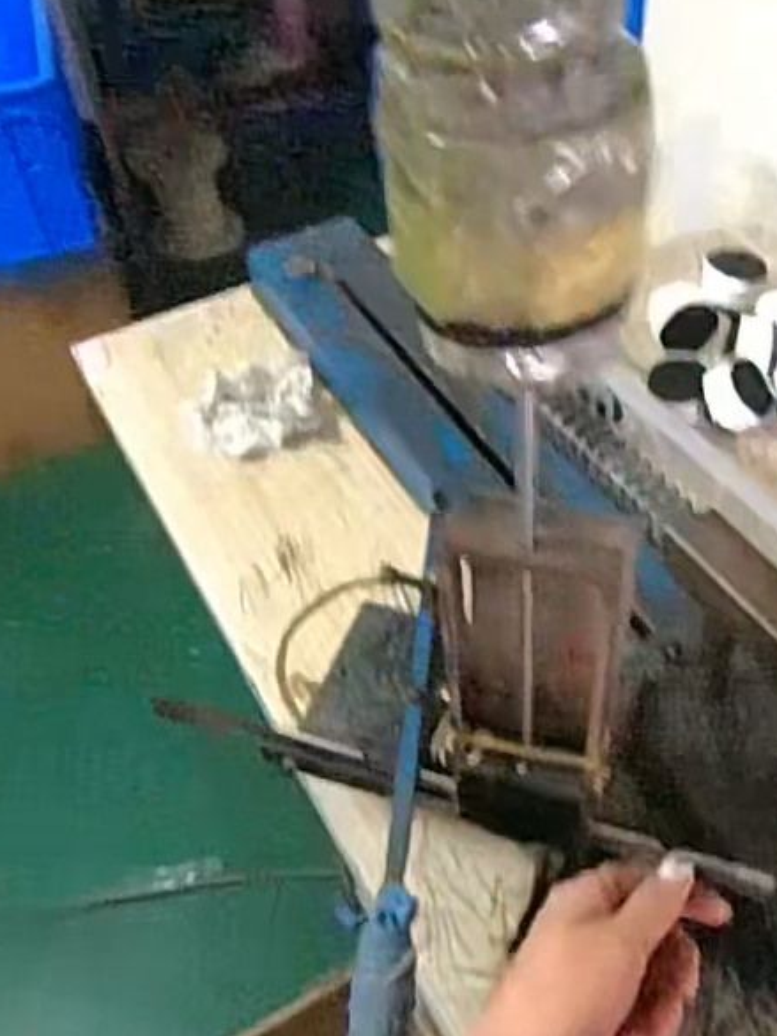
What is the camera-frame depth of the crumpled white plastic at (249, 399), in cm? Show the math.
Edge pixels: (192, 422), (321, 389)
Actual size across the view ≈ 10.1 cm
Apparent size = √((321 − 192)² + (422 − 389)²) = 133 px
Focal length ≈ 1010 px
Depth = focal length × actual size / apparent size = 1010 × 10.1 / 133 = 76.7 cm
